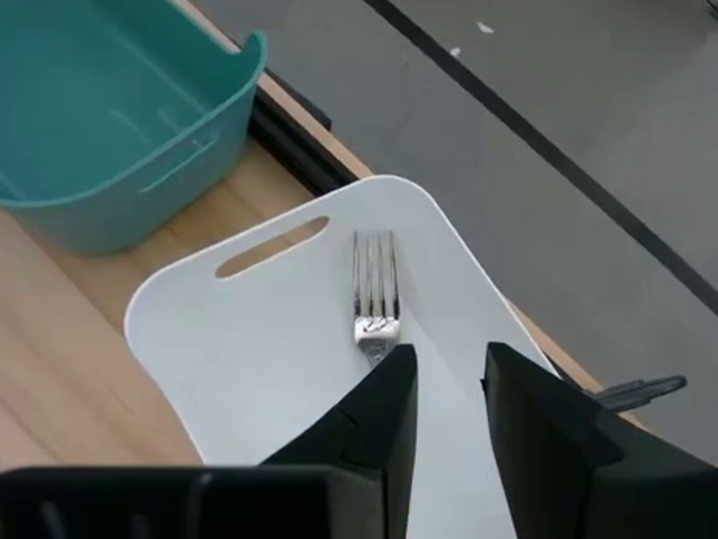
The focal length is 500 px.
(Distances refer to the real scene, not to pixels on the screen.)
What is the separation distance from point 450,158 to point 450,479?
47.65 inches

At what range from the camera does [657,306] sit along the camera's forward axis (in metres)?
1.301

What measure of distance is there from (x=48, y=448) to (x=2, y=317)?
0.227 ft

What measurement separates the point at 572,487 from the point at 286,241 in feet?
0.819

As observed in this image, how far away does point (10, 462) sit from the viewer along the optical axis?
23.4 cm

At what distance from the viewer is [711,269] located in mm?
1388

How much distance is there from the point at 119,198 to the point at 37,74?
144 mm

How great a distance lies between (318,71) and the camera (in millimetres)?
1403

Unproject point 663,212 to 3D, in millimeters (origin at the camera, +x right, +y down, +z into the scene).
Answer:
(928, -175, 1438)

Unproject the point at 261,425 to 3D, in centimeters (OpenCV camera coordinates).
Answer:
(-4.7, 7.7, 25.0)

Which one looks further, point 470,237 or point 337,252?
point 470,237

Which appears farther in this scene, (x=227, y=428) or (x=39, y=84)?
(x=39, y=84)

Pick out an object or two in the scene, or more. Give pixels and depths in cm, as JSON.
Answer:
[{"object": "white bin", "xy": [244, 351], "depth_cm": 26.1}]

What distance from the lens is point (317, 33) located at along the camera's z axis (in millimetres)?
1457

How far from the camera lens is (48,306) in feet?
0.866

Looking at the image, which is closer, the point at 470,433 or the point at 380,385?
the point at 380,385

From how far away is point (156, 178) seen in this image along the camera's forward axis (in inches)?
9.22

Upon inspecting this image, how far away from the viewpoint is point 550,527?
72 millimetres
